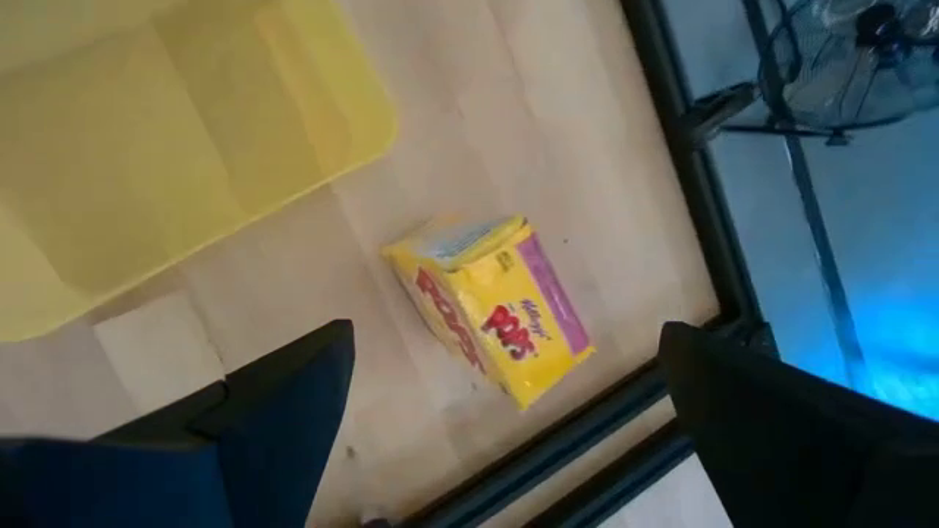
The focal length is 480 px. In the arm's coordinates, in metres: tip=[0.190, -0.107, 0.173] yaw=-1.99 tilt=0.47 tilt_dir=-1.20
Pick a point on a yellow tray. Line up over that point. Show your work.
Yellow tray: at (162, 132)
Going straight down, the gripper lands at: (378, 280)
Offset right in the picture ~ -0.114 m
Offset up in the picture ~ 0.079 m
Picture right, in the arm's axes = (cos(yaw), sin(yaw)) = (cos(-1.99), sin(-1.99)) = (-0.407, -0.913)
Picture up, in the arm's axes = (-sin(yaw), cos(yaw)) = (0.913, -0.407)
Move = offset right * picture right + offset up * picture up = -0.114 * (-0.407, -0.913) + 0.079 * (0.913, -0.407) = (0.119, 0.072) m
New position = tip + move = (0.190, -0.107) + (0.119, 0.072) = (0.309, -0.035) m
Distance to move = sqrt(0.119**2 + 0.072**2) = 0.139 m
Lined up to begin with (within 0.02 m)? 0.139 >= 0.02, so no
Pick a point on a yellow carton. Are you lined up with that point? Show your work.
Yellow carton: at (492, 330)
Going straight down, the gripper lands at: (378, 280)
Offset right in the picture ~ 0.025 m
Offset up in the picture ~ -0.012 m
Picture right, in the arm's axes = (cos(yaw), sin(yaw)) = (cos(-1.99), sin(-1.99)) = (-0.407, -0.913)
Picture up, in the arm's axes = (-sin(yaw), cos(yaw)) = (0.913, -0.407)
Move = offset right * picture right + offset up * picture up = 0.025 * (-0.407, -0.913) + (-0.012) * (0.913, -0.407) = (-0.021, -0.018) m
New position = tip + move = (0.190, -0.107) + (-0.021, -0.018) = (0.169, -0.125) m
Distance to move = sqrt((-0.021)**2 + (-0.018)**2) = 0.028 m
Lined up (within 0.02 m)? 0.028 >= 0.02, so no
